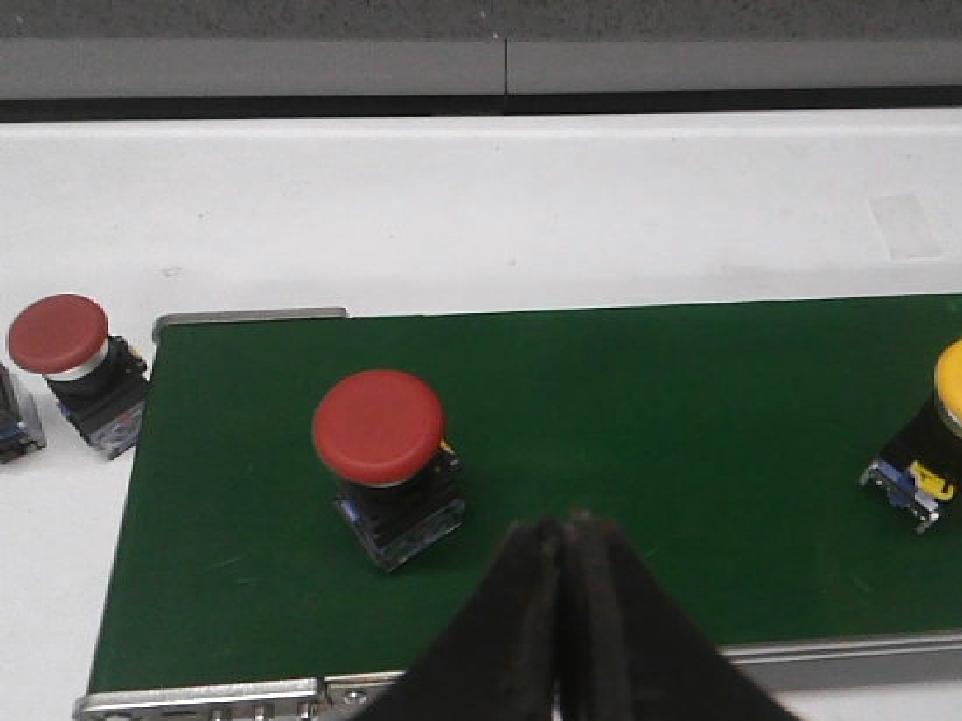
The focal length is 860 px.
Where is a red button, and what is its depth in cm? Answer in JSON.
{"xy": [378, 420], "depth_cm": 26.3}
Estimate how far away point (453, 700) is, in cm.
7.4
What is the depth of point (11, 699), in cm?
34.2
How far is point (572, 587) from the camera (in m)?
0.104
